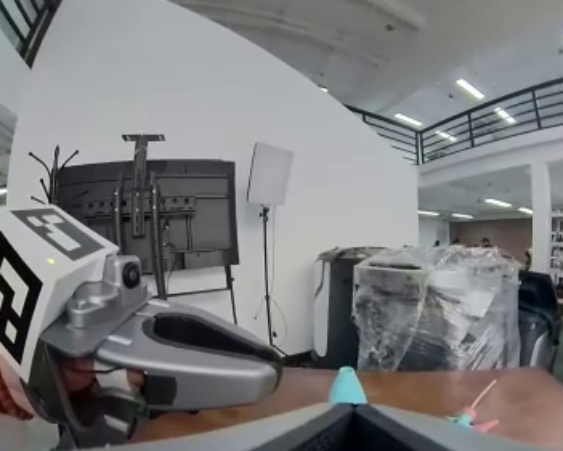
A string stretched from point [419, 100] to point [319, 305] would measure 5.51 metres.
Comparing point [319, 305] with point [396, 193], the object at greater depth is point [396, 193].
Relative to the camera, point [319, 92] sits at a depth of 2.16 metres.
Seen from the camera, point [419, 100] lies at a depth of 4.87 metres.
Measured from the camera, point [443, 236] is 4.93 metres away.
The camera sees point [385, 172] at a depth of 2.37 metres.
